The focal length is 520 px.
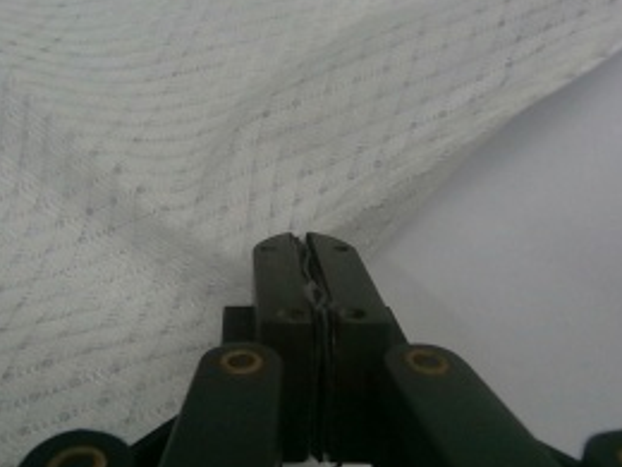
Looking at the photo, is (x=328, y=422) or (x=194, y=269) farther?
(x=194, y=269)

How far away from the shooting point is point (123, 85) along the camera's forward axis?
0.164 metres

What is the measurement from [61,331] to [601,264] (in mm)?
147

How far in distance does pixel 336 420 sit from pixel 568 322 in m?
0.094

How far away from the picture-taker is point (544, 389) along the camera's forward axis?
13.9cm

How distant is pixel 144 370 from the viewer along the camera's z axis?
116 millimetres

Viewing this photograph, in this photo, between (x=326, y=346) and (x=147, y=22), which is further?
(x=147, y=22)

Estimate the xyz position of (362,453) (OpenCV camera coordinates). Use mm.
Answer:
(8, 34, 80)

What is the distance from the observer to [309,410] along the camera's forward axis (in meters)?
0.082

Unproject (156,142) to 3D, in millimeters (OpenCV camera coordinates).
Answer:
(-47, -28, 155)

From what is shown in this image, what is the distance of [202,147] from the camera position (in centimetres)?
15.3

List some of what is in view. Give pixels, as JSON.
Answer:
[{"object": "mesh", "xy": [108, 142]}]

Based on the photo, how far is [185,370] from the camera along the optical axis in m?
0.118

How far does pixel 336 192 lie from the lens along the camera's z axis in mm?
141

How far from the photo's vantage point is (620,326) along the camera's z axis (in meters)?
0.149

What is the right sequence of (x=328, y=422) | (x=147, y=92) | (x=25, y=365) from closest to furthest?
(x=328, y=422) < (x=25, y=365) < (x=147, y=92)

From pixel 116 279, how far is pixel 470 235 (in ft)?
0.324

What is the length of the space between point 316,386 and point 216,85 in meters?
0.116
